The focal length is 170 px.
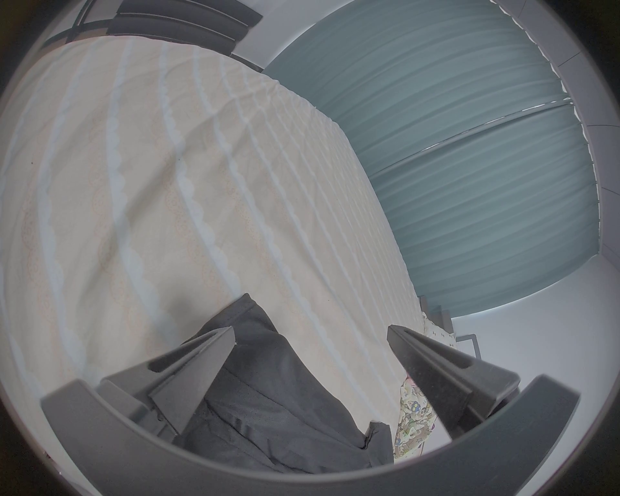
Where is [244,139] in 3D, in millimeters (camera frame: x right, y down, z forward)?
(-110, -184, 245)

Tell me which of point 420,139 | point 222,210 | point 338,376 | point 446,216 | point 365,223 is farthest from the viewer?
point 446,216

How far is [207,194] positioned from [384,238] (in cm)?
81.7

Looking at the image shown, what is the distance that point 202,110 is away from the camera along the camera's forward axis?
0.187 meters

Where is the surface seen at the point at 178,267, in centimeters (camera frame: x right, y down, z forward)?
(-12.0, 1.8, 12.9)

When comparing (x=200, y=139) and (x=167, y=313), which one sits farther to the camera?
(x=200, y=139)

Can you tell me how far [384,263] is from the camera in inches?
25.95

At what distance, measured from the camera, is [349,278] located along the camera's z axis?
37.2cm

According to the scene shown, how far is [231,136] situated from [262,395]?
1.145 feet

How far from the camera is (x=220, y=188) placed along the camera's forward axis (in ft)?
0.615

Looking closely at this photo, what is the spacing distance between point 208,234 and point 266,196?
0.378 feet

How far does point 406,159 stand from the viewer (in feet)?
3.660

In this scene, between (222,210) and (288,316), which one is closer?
(222,210)

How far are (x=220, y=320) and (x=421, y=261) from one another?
5.507ft

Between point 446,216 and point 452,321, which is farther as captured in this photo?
point 452,321

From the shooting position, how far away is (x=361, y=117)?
1148 mm

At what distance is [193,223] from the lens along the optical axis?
152mm

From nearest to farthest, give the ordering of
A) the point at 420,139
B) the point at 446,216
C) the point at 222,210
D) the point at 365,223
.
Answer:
the point at 222,210, the point at 365,223, the point at 420,139, the point at 446,216

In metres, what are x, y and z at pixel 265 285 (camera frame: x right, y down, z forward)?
(-0.054, 0.046, 0.199)

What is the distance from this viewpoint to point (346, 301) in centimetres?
33.3

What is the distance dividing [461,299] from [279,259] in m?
1.986

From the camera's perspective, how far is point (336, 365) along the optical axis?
248 millimetres
